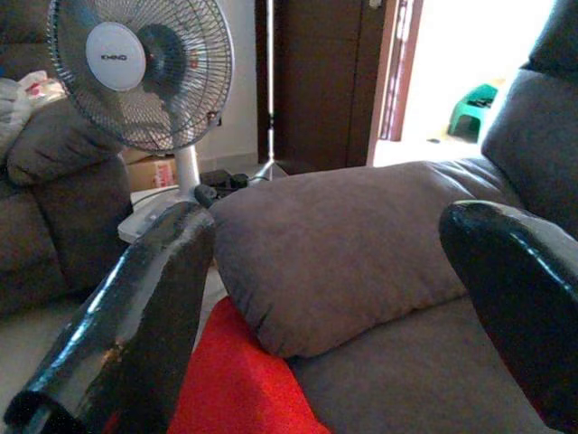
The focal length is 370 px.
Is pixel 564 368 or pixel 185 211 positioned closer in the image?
pixel 564 368

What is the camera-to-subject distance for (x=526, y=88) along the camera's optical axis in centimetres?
67.5

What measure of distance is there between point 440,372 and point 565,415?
393 millimetres

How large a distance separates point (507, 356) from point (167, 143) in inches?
28.08

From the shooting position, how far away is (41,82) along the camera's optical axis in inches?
45.68

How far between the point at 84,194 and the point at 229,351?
0.703m

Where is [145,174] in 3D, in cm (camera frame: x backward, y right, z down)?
(-107.8, -41.5, -10.2)

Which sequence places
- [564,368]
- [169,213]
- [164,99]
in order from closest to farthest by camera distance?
1. [564,368]
2. [169,213]
3. [164,99]

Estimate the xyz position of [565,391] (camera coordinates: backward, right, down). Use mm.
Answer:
(-65, 50, 33)

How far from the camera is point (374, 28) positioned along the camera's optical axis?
44.83 inches

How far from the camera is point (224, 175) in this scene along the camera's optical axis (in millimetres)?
1079

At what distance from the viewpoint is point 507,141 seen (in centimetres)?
67.8

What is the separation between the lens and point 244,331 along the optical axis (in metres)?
0.476

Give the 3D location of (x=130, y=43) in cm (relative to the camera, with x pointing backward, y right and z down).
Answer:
(-57.6, -24.6, -26.1)

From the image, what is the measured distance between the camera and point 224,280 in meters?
0.479

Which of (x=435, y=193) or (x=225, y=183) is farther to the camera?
(x=225, y=183)

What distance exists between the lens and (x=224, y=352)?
1.464ft

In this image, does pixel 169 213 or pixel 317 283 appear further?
pixel 317 283

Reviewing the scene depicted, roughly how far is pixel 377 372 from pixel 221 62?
53.7 cm

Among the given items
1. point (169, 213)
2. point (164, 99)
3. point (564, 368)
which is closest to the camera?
point (564, 368)

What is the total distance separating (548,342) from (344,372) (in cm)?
39.4

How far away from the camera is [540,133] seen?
625mm

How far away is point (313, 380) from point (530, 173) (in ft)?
1.685
